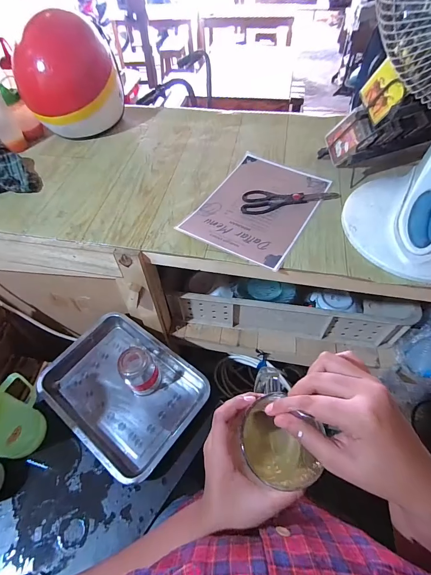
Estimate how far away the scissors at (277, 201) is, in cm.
63.7
